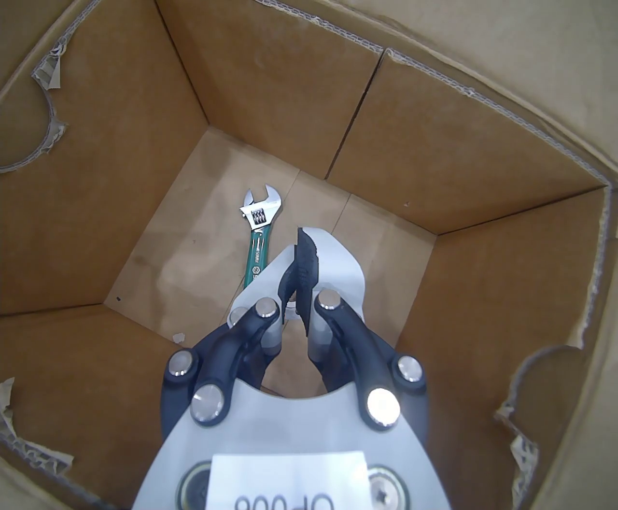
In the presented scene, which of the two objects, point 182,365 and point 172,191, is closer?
point 182,365

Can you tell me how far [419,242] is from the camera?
24.9cm

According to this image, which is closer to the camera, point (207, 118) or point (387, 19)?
point (387, 19)

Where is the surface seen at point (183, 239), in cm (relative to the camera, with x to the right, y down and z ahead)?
(-11.8, -0.9, 24.1)

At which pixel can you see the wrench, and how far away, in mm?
(259, 228), 238 mm

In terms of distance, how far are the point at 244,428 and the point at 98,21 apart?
0.204 m

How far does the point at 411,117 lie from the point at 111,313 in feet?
0.981

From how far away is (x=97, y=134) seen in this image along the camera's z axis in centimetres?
14.9

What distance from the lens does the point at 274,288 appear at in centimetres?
10.0

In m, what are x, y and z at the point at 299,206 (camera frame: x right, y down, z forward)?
(0.003, -0.045, 0.250)

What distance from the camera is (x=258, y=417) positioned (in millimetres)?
57

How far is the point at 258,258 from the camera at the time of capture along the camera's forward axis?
23.3 cm

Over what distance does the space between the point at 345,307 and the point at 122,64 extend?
19.9cm

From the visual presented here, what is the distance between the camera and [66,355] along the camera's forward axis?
0.448ft

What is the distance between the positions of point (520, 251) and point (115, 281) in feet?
1.144

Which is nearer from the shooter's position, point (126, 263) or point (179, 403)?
point (179, 403)

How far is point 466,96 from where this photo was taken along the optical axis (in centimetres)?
10.8

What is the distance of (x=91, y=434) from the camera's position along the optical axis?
10.0cm

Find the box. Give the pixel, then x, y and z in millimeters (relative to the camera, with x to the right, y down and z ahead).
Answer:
(121, 144), at (-132, -79, 170)

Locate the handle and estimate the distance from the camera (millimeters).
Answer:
[256, 256], 233 millimeters
